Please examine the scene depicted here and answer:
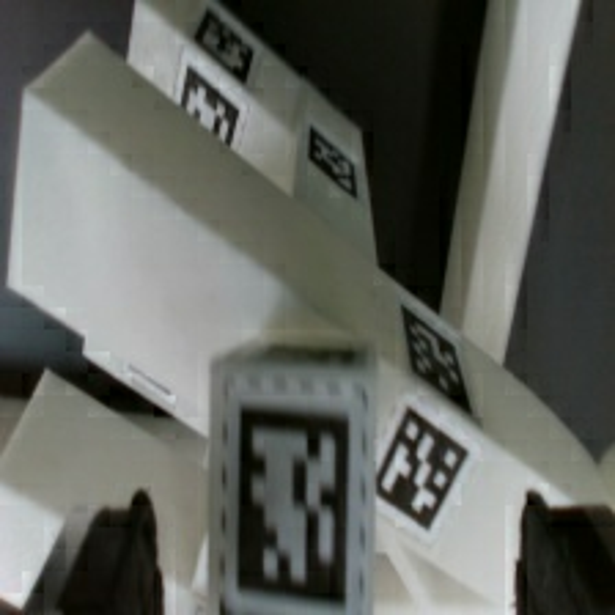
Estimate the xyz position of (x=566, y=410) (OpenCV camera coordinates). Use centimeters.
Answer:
(14.3, 3.4, 24.3)

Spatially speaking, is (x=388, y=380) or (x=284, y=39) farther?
(x=284, y=39)

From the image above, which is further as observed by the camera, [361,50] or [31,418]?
[361,50]

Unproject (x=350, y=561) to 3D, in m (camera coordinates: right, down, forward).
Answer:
(0.007, 0.026, 0.077)

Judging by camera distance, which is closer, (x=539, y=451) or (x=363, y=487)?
(x=363, y=487)

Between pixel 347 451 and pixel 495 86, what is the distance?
12.9 centimetres

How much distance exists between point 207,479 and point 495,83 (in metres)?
0.138

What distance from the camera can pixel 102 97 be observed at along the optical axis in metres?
0.103

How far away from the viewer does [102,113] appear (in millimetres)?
100

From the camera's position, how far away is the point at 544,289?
0.222 m

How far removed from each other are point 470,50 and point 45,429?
0.182 metres

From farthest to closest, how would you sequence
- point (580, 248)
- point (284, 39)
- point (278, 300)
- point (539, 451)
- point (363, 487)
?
1. point (580, 248)
2. point (284, 39)
3. point (539, 451)
4. point (278, 300)
5. point (363, 487)

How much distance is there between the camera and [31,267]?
0.103 metres

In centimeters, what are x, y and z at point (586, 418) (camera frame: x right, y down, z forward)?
(15.4, 3.7, 24.5)

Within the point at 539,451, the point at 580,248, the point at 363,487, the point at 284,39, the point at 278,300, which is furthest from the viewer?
the point at 580,248

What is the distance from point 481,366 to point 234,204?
8.5cm

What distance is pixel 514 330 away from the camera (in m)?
0.229

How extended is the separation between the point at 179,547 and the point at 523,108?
0.151 meters

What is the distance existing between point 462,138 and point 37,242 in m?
0.168

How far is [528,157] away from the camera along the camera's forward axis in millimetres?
168

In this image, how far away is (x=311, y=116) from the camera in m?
0.176

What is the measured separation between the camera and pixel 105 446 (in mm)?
146

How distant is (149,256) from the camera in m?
0.102
